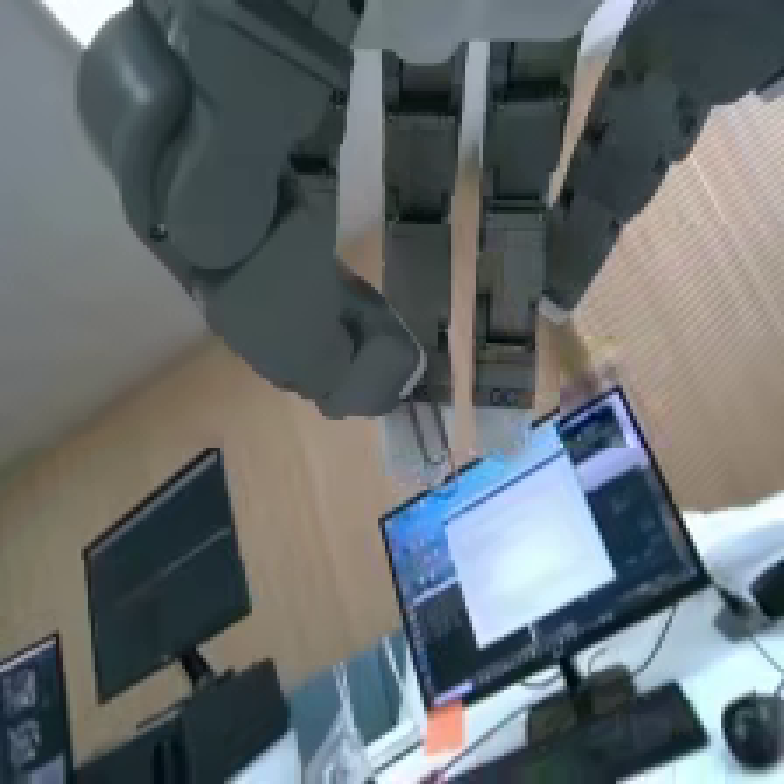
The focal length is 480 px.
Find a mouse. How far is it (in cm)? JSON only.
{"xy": [754, 726], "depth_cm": 54.4}
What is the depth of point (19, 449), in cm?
315.3
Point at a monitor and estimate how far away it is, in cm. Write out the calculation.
Pixel: (502, 572)
Edge pixels: (402, 609), (667, 489)
Size in pixels = √((667 − 402)² + (609 − 489)²) = 291 px
True size ≈ 53.5 cm
Distance = focal length × true size / size in pixels = 480 × 53.5 / 291 = 88.2 cm
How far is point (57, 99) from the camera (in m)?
1.717
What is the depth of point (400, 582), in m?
1.007
